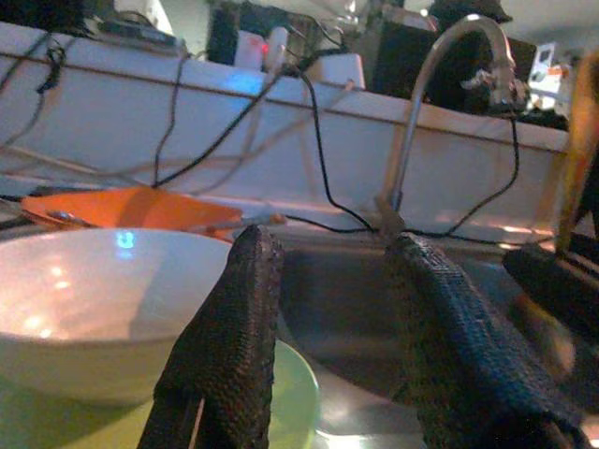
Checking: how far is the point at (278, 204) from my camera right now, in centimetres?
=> 65.9
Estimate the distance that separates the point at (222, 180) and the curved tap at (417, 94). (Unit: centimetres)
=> 34.3
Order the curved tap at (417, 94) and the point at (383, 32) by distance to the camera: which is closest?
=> curved tap at (417, 94)
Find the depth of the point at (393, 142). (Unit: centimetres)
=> 67.1
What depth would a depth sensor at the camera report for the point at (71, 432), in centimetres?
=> 19.1
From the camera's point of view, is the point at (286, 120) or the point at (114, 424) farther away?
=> point at (286, 120)
